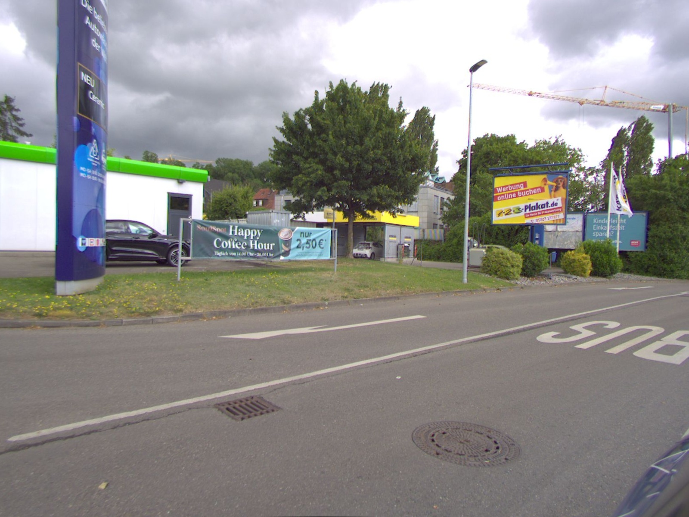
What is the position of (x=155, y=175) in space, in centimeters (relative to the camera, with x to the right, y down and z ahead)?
(-906, -381, 1991)

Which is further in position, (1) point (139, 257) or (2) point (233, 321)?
(1) point (139, 257)

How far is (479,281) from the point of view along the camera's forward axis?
16.9 meters

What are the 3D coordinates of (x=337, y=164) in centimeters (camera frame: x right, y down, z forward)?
(-30, -369, 1747)

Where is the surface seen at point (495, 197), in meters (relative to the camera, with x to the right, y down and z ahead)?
(8.40, -3.26, 24.29)

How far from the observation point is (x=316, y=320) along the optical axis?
8.63 metres

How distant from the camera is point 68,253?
325 inches

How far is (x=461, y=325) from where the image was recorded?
355 inches

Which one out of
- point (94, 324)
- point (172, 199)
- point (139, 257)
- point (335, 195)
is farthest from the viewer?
point (172, 199)

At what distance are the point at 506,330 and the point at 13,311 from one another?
8.95m

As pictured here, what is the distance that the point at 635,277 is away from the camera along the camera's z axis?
26.5 meters

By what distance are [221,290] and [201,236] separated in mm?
1826

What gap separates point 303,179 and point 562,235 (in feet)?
83.5

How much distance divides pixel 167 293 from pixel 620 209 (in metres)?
29.0

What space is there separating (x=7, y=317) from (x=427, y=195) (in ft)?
137

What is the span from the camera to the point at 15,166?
16.2 metres

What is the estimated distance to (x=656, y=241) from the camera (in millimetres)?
30882

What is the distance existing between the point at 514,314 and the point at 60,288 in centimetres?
1020

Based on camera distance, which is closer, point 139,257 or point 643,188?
point 139,257

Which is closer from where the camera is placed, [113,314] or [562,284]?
[113,314]

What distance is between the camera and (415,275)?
15.9m

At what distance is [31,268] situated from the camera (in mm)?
12818

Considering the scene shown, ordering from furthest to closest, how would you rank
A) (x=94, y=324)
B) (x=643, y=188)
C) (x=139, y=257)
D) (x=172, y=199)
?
(x=643, y=188), (x=172, y=199), (x=139, y=257), (x=94, y=324)
